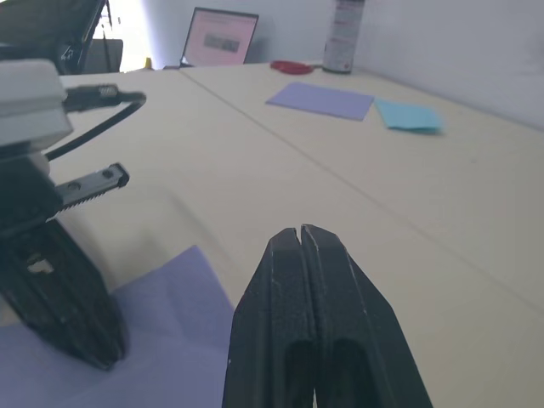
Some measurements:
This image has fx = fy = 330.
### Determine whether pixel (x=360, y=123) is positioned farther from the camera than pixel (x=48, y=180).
Yes

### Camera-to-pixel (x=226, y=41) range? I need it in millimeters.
1043 millimeters

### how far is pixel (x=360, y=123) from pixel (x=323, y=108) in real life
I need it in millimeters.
68 millimeters

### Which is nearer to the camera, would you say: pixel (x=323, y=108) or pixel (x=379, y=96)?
Pixel (x=323, y=108)

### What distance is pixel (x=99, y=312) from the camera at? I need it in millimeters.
145 millimeters

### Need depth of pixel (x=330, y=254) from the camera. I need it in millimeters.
75 millimeters

